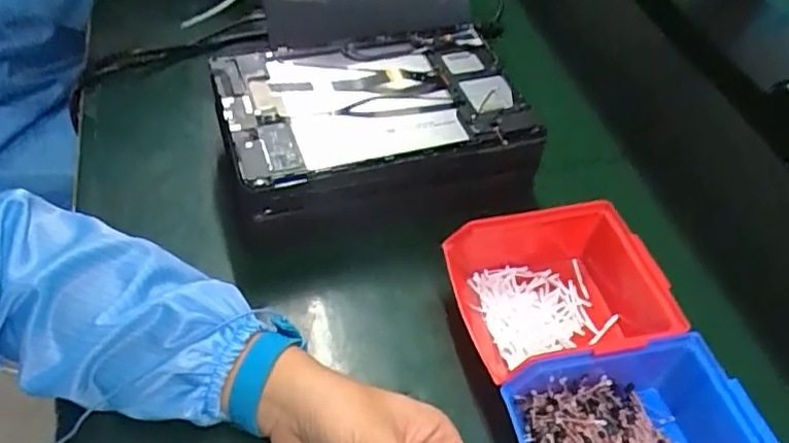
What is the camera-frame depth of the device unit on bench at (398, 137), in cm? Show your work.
Opposite edges: (222, 139), (522, 96)
Actual span across the line of sight ≈ 24.8 cm
Span in pixels = sqrt((522 - 222)^2 + (139 - 96)^2) = 303 px
Focal length ≈ 620 px
Depth = focal length * actual span / span in pixels = 620 * 24.8 / 303 = 50.7 cm
